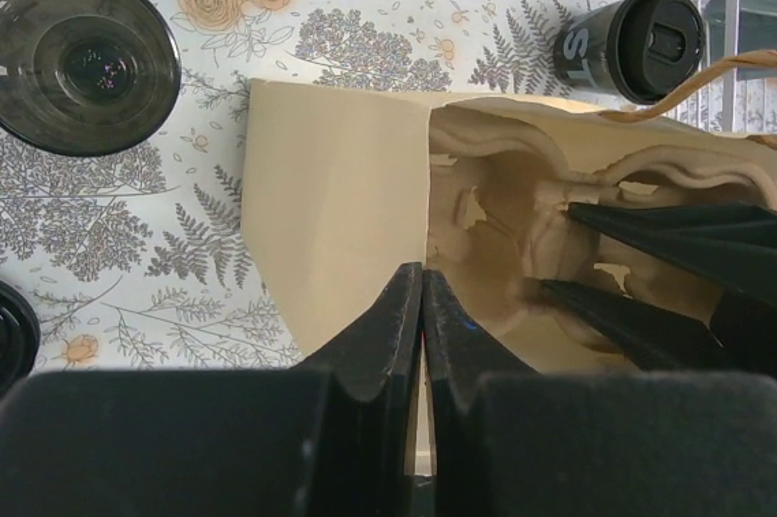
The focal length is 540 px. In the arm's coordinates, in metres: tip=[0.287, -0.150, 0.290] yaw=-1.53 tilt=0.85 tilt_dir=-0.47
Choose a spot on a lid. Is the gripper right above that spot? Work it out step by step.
Lid: at (660, 44)
Spot straight below the gripper: (375, 253)
Gap right in the image ≈ 0.281 m
Gap up in the image ≈ 0.102 m
Image right, in the arm's axes = (cos(yaw), sin(yaw)) = (cos(-1.53), sin(-1.53)) = (0.041, -0.999)
Image up, in the arm's axes = (-sin(yaw), cos(yaw)) = (0.999, 0.041)
Move = gap right × image right + gap up × image up = 0.281 × (0.041, -0.999) + 0.102 × (0.999, 0.041) = (0.113, -0.277) m
Goal = tip + move = (0.287, -0.150) + (0.113, -0.277) = (0.400, -0.427) m
Length of the move = √(0.113² + (-0.277)²) = 0.299 m
Lined up (within 0.02 m)? 0.299 ≥ 0.02, so no
